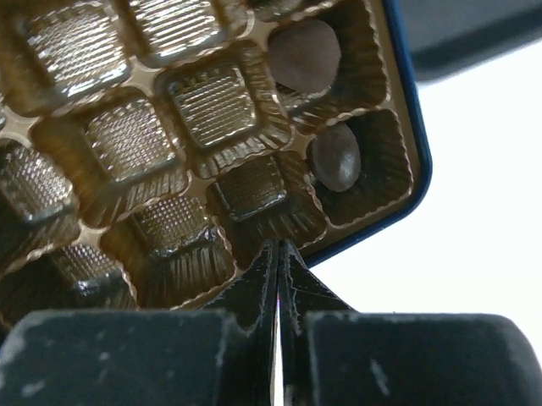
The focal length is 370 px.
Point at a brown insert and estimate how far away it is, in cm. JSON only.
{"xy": [262, 203], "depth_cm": 15.4}
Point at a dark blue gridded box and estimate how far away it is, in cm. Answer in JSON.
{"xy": [120, 156], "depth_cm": 13.7}
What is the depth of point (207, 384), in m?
0.03
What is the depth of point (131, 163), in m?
0.14
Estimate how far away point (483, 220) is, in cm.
24.5
